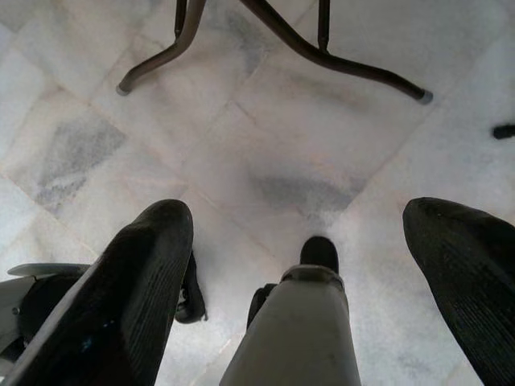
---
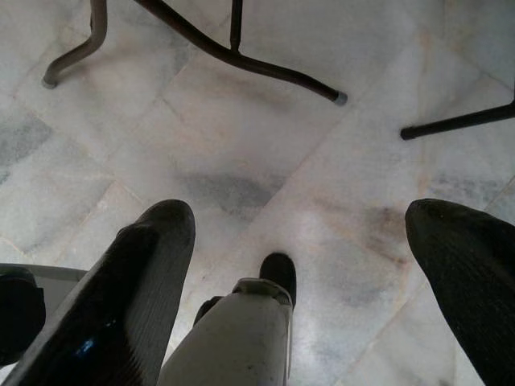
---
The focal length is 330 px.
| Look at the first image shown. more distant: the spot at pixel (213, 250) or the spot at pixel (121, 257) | the spot at pixel (213, 250) |
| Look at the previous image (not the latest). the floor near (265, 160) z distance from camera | 65.7 centimetres |
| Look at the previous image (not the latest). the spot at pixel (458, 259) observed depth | 7.3 centimetres |
